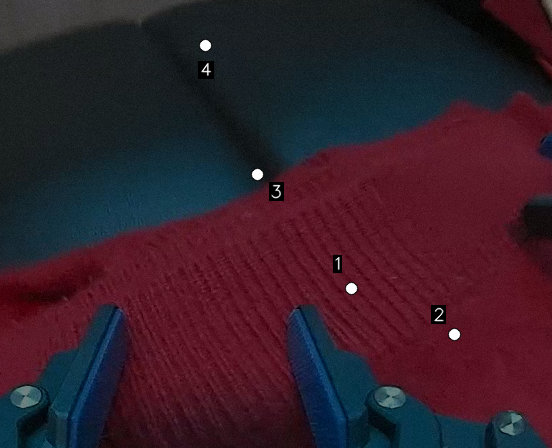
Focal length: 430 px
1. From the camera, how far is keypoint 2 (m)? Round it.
0.14 metres.
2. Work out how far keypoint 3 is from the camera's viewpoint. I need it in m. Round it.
0.23 metres.
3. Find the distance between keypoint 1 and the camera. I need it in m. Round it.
0.15 metres.
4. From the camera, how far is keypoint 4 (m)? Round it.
0.30 metres.
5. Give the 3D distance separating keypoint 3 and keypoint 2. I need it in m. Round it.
0.13 metres.
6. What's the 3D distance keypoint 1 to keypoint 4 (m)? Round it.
0.24 metres.
